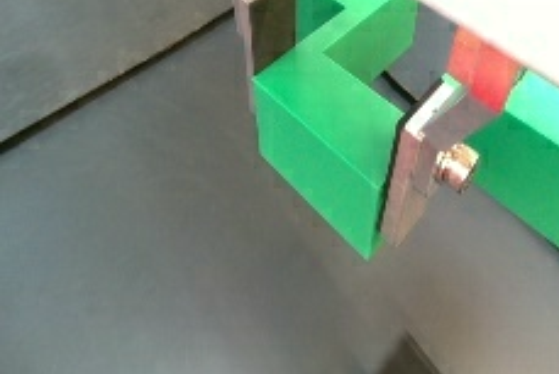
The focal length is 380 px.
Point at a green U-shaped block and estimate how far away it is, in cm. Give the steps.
Pixel: (323, 128)
Opposite edges: (254, 83), (396, 108)
Size in pixels = √((396 − 254)² + (108 − 83)²) = 144 px
Actual size ≈ 5.7 cm
Depth = focal length × actual size ÷ size in pixels = 380 × 5.7 ÷ 144 = 15.0 cm
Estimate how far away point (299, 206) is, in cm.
28.8
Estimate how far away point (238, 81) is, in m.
0.336
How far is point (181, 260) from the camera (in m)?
0.262
